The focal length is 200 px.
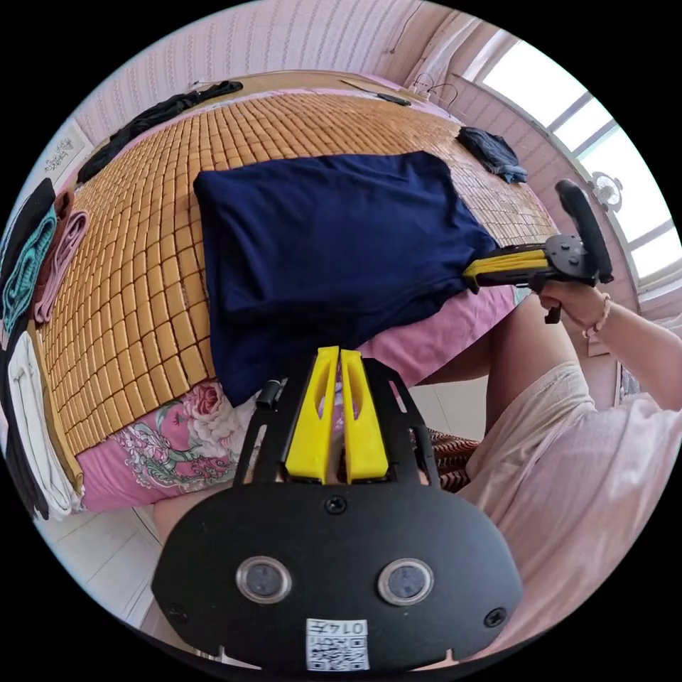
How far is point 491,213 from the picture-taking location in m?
0.35

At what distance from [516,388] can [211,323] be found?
1.536ft

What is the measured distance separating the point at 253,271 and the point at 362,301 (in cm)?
11.6

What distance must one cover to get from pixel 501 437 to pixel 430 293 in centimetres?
25.0

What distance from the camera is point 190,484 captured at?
16.9 centimetres

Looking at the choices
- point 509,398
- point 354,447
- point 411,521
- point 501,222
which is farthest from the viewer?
point 501,222

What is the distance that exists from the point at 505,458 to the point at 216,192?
1.720ft

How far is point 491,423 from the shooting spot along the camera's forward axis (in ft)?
1.00

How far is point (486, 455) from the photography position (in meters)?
0.25

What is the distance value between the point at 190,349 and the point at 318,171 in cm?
27.8

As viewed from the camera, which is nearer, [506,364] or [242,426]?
[242,426]

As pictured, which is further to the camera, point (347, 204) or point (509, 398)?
point (509, 398)

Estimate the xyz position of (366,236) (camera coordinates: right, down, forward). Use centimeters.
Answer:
(2.9, -13.4, 21.9)

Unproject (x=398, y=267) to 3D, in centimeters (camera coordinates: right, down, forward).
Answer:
(6.7, -9.6, 22.4)

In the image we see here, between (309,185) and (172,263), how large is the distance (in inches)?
7.99

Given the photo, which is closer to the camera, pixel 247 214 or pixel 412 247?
pixel 247 214

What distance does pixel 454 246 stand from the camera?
25.4 cm

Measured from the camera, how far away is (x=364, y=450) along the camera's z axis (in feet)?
0.22

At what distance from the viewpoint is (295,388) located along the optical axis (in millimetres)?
90

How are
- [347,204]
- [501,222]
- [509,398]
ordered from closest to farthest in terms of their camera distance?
[347,204]
[509,398]
[501,222]

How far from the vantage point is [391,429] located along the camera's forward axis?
7.3cm

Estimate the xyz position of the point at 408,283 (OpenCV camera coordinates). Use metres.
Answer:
(0.078, -0.075, 0.221)

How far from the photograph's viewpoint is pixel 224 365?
0.574 feet
